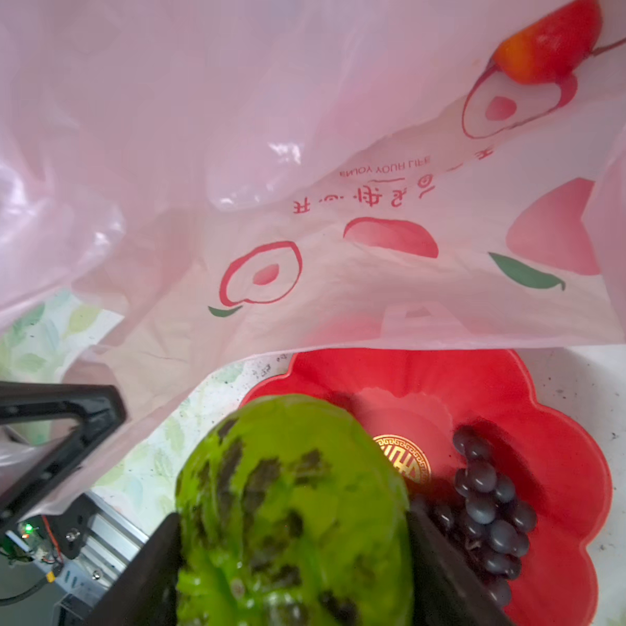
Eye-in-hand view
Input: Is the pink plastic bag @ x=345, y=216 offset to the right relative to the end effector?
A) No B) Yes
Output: B
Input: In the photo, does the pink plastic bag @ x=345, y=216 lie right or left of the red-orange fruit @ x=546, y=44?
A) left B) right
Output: A
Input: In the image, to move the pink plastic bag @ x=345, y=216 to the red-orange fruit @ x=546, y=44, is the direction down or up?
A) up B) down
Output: A
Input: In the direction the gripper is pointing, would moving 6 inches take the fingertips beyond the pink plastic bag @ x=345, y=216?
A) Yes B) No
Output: B
